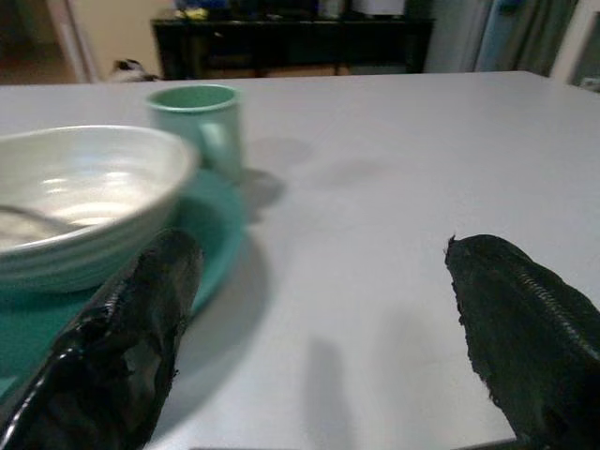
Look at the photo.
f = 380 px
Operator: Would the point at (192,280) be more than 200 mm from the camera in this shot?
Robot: No.
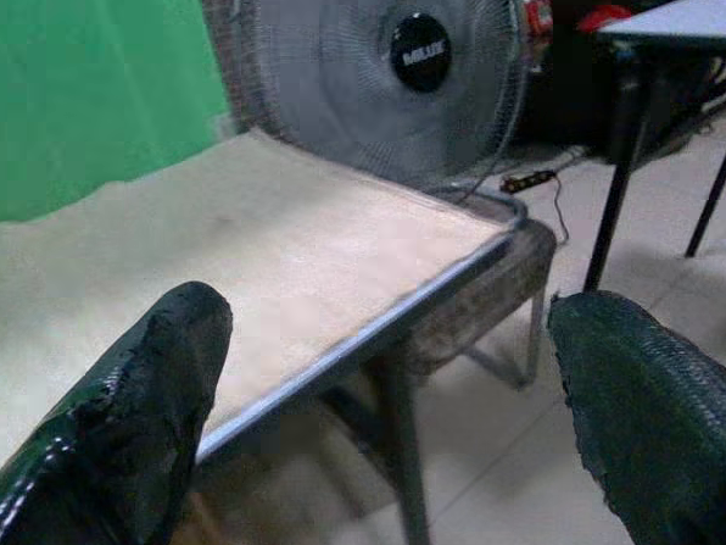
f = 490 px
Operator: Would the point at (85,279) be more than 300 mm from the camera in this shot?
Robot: Yes.
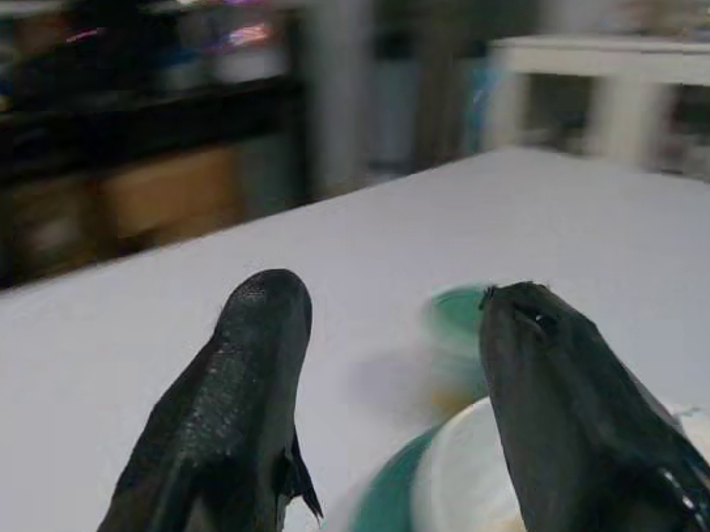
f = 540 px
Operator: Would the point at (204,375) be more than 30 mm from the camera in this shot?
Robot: Yes.
